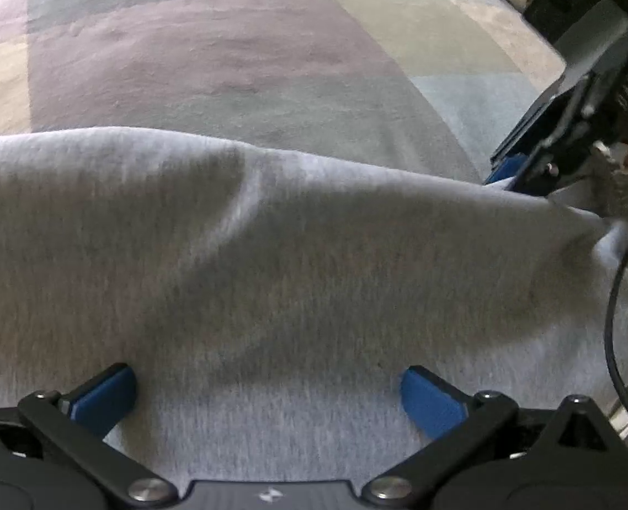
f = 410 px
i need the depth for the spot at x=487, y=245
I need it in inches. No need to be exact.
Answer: 6
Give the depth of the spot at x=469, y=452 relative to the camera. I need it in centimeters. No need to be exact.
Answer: 7
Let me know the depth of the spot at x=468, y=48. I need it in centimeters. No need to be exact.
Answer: 33
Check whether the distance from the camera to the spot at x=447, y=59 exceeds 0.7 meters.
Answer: No.
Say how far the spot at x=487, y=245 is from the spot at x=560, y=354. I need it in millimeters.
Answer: 72
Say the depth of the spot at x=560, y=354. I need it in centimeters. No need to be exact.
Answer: 17
